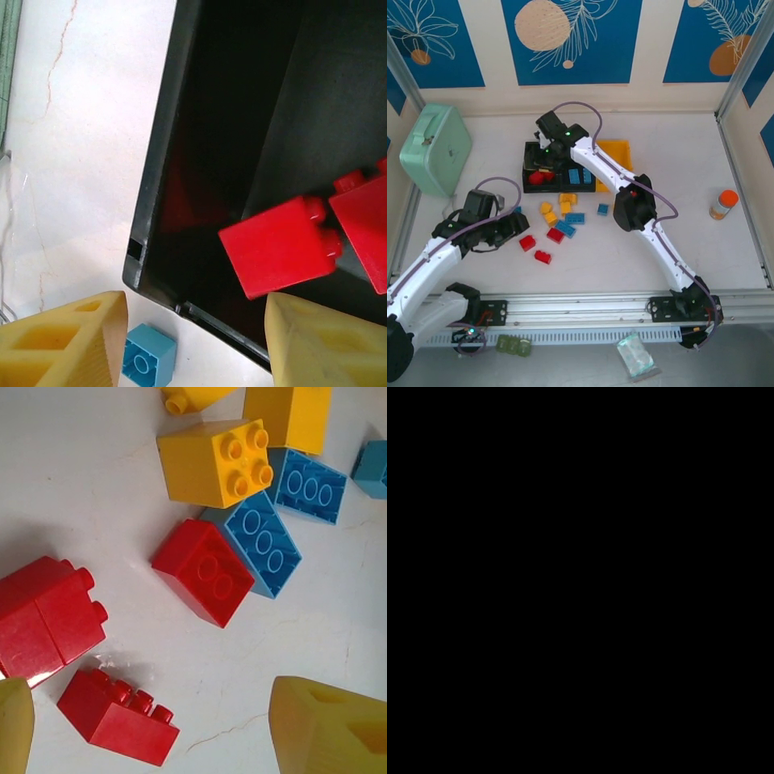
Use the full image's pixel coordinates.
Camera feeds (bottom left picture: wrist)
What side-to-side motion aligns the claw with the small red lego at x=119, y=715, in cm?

Left 1.2 centimeters

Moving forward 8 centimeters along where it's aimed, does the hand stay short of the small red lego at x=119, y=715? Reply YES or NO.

NO

